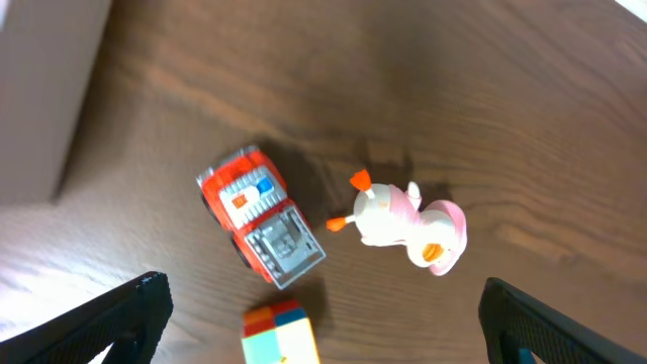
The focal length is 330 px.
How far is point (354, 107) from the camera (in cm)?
31.7
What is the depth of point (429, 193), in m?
0.34
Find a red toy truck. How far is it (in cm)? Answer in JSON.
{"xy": [258, 212], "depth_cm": 22.2}
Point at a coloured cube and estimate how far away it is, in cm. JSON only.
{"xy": [281, 334], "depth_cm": 24.2}
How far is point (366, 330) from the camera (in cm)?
31.2
